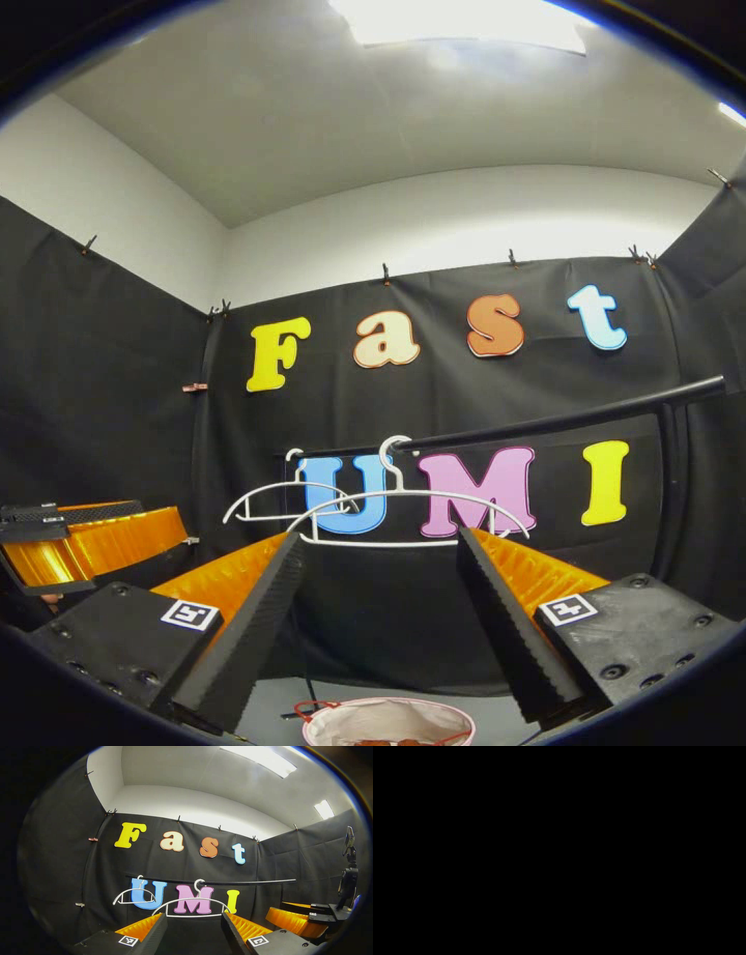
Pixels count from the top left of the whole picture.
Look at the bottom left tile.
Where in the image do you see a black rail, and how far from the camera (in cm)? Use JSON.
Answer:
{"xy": [216, 882], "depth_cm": 43.4}

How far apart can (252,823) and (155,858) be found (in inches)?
80.59

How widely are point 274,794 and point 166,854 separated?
2.612m

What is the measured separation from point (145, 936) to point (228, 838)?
1.329 metres

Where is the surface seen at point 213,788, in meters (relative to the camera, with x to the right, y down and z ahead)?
(0.598, -1.657, 2.252)

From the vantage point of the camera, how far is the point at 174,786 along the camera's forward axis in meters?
2.343

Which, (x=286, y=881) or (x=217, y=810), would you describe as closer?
(x=286, y=881)

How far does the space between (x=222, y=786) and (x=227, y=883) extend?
2570 millimetres

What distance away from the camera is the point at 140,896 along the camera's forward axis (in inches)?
32.52

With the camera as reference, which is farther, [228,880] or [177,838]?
[177,838]

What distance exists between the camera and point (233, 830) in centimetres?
139.8

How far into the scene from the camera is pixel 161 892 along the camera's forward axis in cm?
87.6

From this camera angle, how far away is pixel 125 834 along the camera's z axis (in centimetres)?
110.0

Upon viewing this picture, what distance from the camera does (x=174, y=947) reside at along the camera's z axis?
0.676 m

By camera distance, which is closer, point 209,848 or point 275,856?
point 275,856

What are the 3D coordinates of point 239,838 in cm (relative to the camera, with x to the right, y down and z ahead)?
(64.3, -17.2, 129.0)

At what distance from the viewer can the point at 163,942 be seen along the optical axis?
0.690 m

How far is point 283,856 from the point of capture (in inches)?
31.01
